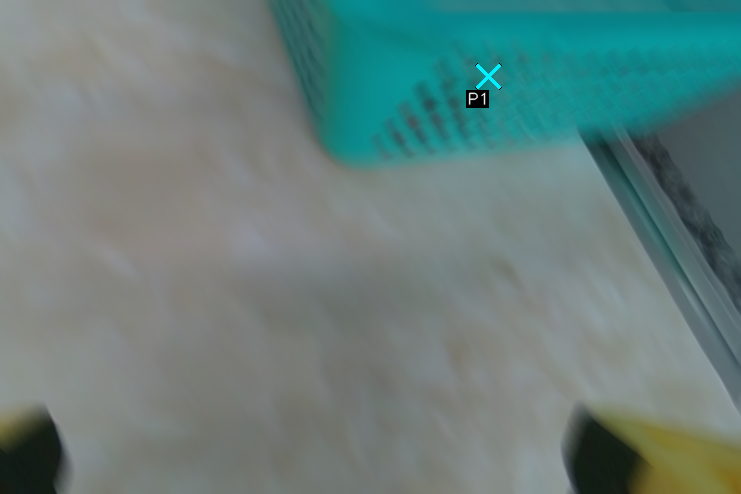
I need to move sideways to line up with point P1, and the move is 2.3 inches to the right.
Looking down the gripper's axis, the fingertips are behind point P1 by 4.5 inches.
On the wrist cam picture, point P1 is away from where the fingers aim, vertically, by 1.8 inches up.
